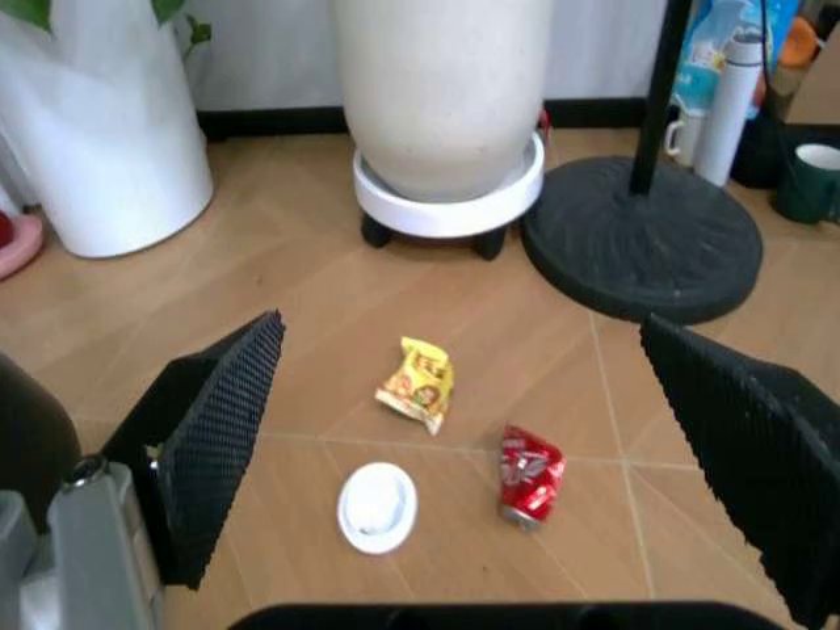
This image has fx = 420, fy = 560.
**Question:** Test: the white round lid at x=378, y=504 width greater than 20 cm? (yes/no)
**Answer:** No.

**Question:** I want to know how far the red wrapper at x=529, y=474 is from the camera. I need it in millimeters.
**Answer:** 474

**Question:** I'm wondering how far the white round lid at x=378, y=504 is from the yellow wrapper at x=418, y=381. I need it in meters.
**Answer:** 0.155

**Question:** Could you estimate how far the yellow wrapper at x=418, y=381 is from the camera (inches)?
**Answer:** 24.3

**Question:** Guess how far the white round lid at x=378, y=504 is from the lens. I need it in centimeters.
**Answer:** 51.0

